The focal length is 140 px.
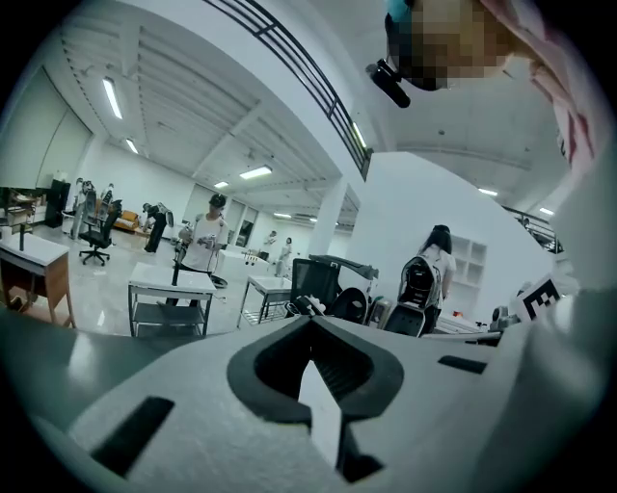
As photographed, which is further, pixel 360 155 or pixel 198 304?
pixel 360 155

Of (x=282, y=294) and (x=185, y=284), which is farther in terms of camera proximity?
(x=282, y=294)

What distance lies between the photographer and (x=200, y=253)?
138.8 cm

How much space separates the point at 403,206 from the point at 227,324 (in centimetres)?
344.4

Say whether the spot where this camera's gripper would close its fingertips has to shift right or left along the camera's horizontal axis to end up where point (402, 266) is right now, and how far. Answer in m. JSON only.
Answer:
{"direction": "right", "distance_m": 1.520}

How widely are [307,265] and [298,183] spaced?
2844 mm

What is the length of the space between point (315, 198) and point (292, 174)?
3.449 ft

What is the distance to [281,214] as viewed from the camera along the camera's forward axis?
4969 mm

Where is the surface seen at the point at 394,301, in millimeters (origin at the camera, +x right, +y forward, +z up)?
(1370, 2023, -905)

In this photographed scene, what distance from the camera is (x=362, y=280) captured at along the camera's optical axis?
1.304m

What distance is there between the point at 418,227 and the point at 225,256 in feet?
14.024

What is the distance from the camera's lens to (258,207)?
5.252 meters

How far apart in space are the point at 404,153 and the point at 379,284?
2.844 metres

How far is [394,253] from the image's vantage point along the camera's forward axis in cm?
223.9

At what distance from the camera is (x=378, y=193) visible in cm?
268.6

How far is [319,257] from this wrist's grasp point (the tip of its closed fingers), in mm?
1469

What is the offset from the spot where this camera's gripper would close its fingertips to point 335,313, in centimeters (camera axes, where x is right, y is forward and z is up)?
(20.7, 99.9, -50.6)

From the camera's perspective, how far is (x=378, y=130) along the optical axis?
3.298m

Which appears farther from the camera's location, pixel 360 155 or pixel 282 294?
pixel 360 155

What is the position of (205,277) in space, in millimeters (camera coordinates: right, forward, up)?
(-1020, 1246, -324)

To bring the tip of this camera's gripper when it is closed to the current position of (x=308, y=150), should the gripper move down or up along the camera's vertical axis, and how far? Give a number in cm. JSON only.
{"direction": "up", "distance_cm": 163.4}

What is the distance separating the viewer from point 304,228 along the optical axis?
5031mm

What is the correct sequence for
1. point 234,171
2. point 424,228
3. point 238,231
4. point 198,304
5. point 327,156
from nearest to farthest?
point 198,304 → point 327,156 → point 424,228 → point 234,171 → point 238,231

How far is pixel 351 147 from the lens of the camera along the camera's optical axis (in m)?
2.490

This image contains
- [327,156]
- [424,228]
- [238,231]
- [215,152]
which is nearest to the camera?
[327,156]

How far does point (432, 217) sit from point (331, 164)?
6.198ft

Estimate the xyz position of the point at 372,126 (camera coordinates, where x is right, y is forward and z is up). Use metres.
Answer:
(1.826, 3.253, 3.401)
